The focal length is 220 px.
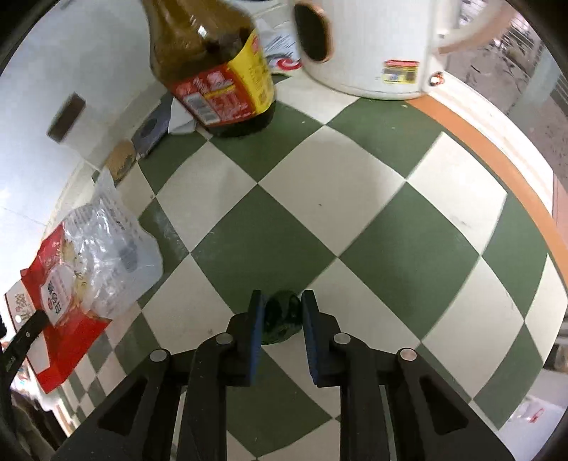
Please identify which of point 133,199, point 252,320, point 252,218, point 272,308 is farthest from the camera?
point 133,199

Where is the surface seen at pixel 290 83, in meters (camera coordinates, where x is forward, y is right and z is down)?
(0.156, 0.008, -0.140)

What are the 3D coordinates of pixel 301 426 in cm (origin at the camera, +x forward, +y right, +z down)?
(9.5, 1.2, 11.1)

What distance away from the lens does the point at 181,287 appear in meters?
0.133

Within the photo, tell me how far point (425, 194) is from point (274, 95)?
0.141 m

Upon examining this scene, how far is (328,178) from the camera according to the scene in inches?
4.96

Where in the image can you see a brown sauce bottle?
(212,71)

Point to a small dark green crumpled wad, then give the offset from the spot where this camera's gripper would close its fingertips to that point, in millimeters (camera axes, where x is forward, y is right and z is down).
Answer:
(282,319), offset (-24, -1, 3)

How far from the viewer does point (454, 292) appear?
0.092 meters

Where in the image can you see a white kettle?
(373, 46)

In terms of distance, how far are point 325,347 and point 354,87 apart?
0.173 meters

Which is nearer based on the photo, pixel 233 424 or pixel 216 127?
pixel 233 424

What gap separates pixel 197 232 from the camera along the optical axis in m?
0.139

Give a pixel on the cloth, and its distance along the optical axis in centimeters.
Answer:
(355, 198), 11.9 centimeters

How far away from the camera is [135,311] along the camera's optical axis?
13.9 centimetres

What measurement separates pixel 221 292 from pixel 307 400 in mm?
83

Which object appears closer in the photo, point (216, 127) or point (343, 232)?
point (343, 232)

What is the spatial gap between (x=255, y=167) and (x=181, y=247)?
0.074 meters

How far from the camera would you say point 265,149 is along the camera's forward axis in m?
0.143

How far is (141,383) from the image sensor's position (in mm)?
48

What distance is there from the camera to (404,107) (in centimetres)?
12.6
